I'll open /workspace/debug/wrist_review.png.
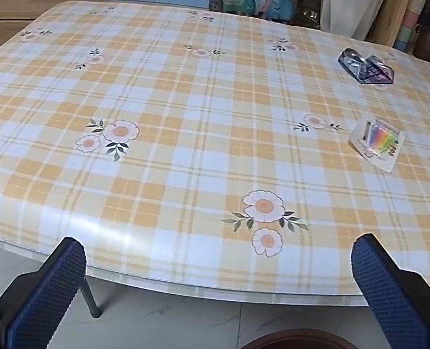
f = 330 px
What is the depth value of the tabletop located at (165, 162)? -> 32.7 centimetres
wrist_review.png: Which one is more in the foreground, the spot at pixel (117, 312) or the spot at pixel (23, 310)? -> The spot at pixel (23, 310)
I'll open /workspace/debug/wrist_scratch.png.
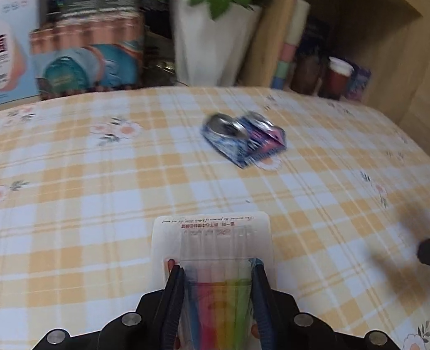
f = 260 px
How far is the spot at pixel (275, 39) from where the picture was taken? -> 42.6 centimetres
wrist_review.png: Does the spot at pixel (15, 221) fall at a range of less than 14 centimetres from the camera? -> No
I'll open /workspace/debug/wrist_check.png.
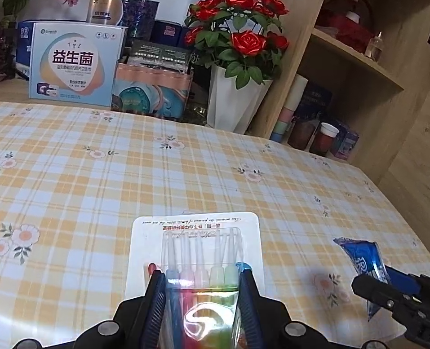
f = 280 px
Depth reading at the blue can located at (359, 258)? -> 20.3 centimetres
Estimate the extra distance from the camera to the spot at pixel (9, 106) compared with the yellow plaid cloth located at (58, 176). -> 15.4 centimetres
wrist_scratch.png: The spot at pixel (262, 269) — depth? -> 11.3 centimetres
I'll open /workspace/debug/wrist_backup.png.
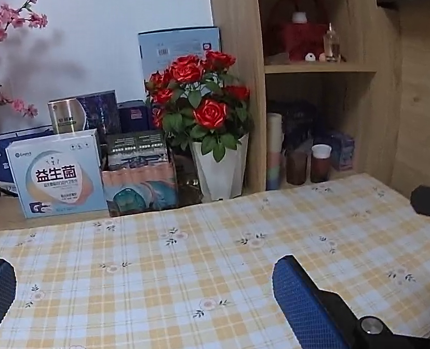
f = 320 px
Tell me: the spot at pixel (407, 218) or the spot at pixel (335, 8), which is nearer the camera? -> The spot at pixel (407, 218)
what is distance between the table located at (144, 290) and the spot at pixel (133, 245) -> 15.5 centimetres
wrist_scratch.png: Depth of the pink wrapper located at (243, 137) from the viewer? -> 28.8 centimetres
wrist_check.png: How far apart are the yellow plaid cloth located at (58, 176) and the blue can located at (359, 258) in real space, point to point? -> 42.5 centimetres
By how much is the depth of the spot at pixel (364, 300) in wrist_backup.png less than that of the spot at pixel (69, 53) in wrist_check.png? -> 12.4 centimetres
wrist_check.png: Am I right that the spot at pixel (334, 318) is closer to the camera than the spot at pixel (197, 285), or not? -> No
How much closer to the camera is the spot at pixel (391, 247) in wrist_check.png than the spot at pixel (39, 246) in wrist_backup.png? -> 15.2 centimetres
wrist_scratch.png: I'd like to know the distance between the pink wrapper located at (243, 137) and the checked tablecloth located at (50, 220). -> 21.8 centimetres
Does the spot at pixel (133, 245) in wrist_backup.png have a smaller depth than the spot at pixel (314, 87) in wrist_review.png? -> No
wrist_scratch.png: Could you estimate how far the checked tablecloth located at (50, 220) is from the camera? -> 19.1 centimetres
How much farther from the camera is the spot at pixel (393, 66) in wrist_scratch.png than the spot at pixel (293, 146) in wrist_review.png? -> 19.2 centimetres
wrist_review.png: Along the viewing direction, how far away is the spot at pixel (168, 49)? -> 50.4 centimetres
